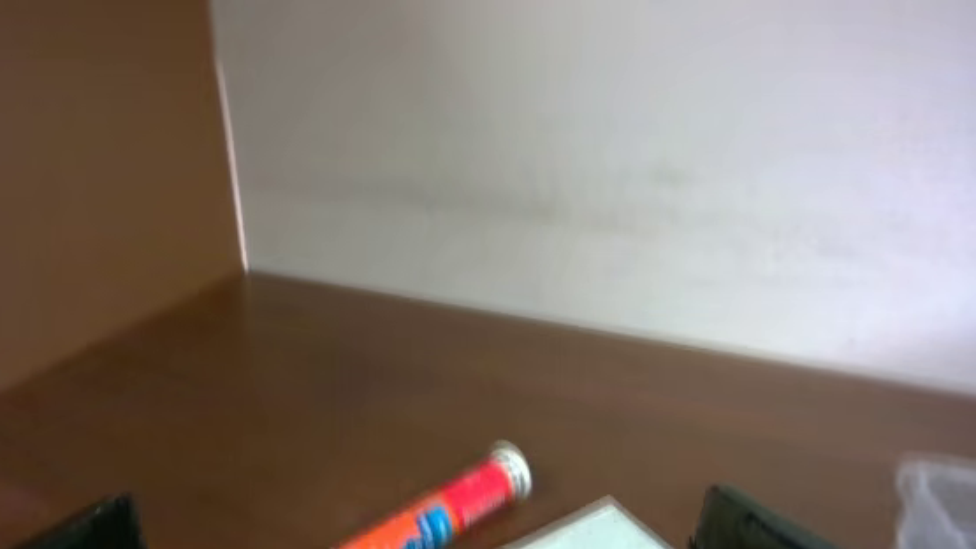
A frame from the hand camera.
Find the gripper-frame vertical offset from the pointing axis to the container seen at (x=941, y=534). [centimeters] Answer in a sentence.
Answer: The up/down offset of the container seen at (x=941, y=534) from the tool axis, in the gripper's frame, is 10.8 centimeters down.
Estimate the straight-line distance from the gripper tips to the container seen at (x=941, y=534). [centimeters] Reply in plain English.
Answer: Straight-line range from the fingertips to the container seen at (x=941, y=534): 25.6 centimeters.
